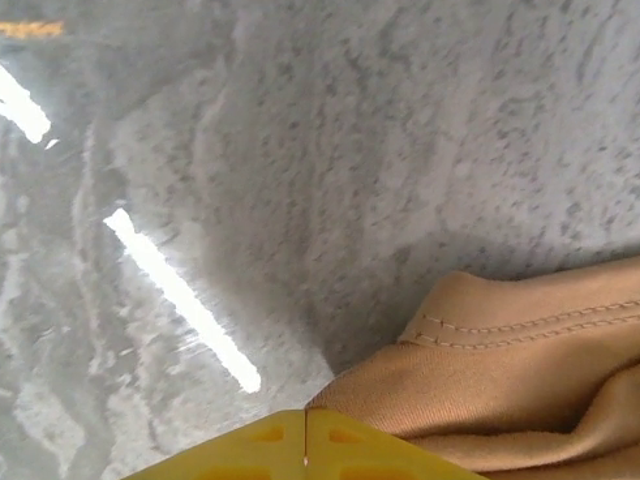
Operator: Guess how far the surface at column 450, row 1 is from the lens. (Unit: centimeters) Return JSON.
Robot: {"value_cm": 7.3}
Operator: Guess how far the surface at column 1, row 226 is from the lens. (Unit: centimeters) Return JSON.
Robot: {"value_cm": 8.3}
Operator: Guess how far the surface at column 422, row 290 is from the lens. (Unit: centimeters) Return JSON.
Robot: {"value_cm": 10.0}
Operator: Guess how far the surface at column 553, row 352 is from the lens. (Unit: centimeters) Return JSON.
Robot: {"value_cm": 10.2}
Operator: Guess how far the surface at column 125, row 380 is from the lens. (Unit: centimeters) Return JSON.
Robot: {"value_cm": 10.5}
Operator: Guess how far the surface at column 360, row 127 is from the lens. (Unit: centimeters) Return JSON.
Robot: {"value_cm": 8.1}
